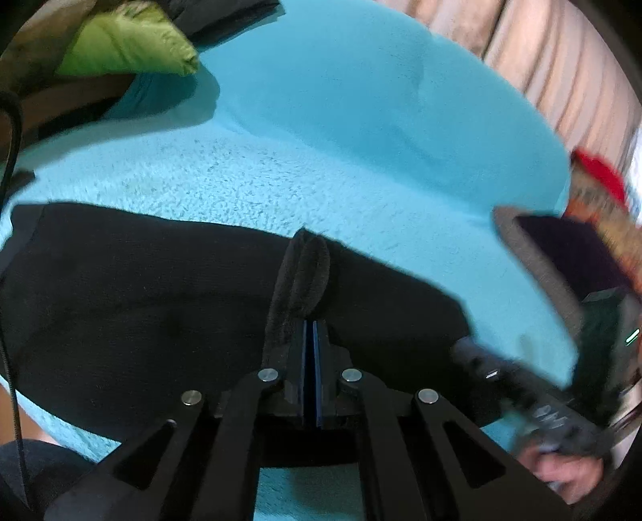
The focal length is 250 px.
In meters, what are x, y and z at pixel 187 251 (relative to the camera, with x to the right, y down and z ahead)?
(-0.073, -0.007, 0.136)

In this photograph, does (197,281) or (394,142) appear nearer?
(197,281)

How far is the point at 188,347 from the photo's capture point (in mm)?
101

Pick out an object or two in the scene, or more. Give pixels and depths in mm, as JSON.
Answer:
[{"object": "black pants", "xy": [141, 289], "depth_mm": 110}]

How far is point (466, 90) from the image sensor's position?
0.420m

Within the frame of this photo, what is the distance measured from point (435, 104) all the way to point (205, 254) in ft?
2.024

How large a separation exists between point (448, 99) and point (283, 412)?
685mm

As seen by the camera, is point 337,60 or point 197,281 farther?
point 337,60

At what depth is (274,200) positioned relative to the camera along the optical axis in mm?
262

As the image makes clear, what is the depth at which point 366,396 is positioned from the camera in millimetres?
64

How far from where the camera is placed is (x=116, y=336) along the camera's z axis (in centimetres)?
8.8

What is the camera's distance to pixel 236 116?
0.476m

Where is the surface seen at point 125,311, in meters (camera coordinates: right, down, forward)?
(-0.094, 0.025, 0.098)

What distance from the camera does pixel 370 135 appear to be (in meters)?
0.500

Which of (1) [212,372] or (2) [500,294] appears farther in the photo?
(2) [500,294]

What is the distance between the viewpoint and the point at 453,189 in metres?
0.557

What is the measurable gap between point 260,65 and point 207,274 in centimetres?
54.0

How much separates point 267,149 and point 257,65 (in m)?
0.243
